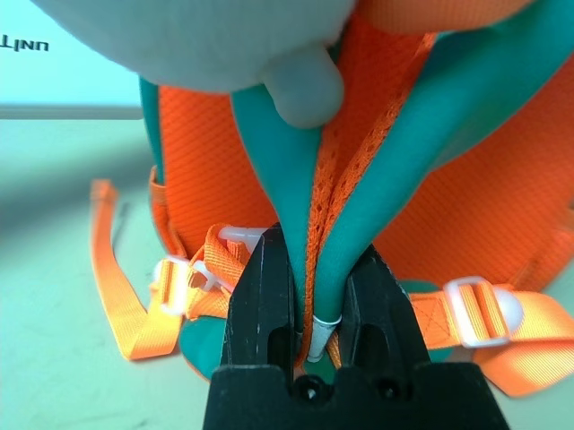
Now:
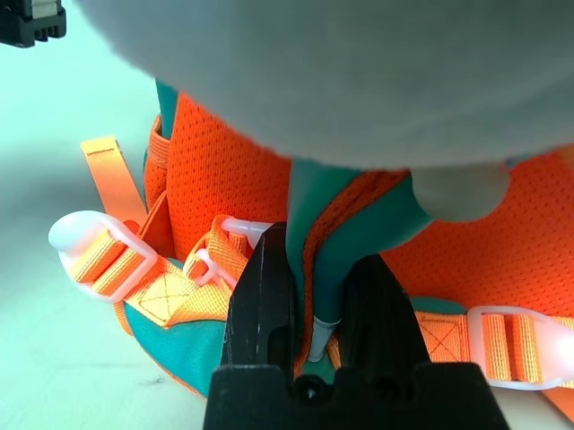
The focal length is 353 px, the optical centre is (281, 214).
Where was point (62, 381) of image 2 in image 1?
out of view
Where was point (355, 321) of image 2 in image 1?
on the gripper
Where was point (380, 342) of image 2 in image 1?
on the gripper
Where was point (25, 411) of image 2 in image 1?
out of view
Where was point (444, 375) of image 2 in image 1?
on the gripper
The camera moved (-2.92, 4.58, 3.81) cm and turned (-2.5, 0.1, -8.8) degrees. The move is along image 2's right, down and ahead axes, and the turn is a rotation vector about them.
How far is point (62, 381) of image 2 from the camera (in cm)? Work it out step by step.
Match in image 1: out of view, so can't triangulate
Depth by eye ≈ 17.3 cm
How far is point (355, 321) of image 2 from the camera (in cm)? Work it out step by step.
Match in image 1: it moves with the camera, so can't triangulate
Depth by eye ≈ 8.8 cm
